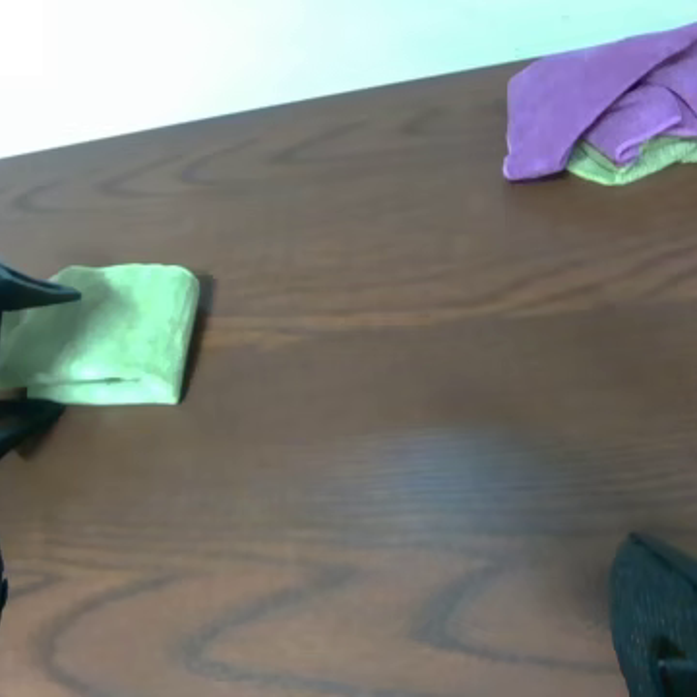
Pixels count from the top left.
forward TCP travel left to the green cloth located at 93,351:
0.355 m
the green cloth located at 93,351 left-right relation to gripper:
left
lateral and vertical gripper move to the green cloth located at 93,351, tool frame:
0.158 m left and 0.128 m down
